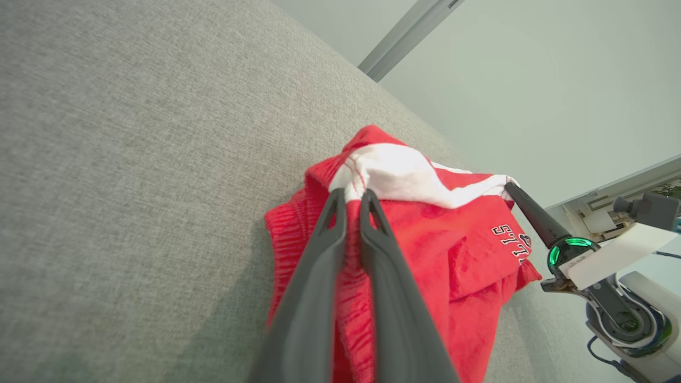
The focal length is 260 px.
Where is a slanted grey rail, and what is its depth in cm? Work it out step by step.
Location: (409, 32)
Edges: (398, 21), (419, 42)
Size in the image = √((419 − 398)² + (42 − 21)²) = 30 px
Actual size ≈ 6.8 cm
Depth = focal length × actual size / size in the image = 260 × 6.8 / 30 = 58.9 cm
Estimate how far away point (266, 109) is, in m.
0.168
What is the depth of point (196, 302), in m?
0.099
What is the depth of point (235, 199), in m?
0.127
